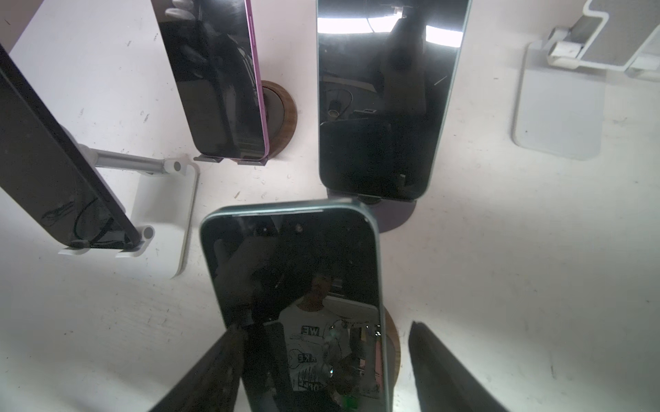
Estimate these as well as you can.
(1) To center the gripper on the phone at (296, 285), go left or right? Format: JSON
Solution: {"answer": "left"}
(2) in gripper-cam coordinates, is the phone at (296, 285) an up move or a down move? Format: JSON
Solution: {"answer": "up"}
